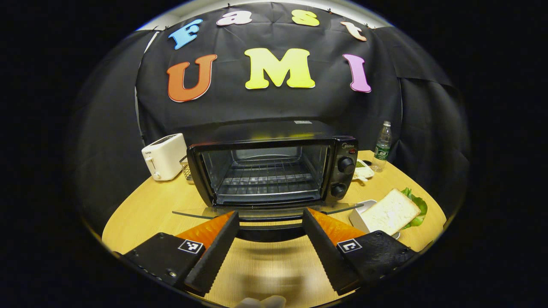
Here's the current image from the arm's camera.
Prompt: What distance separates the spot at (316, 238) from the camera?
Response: Approx. 9.6cm.

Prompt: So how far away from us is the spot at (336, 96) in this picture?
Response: Approx. 54.5cm.

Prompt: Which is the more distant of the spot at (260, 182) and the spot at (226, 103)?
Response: The spot at (226, 103).

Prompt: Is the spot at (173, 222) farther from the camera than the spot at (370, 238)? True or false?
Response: True.

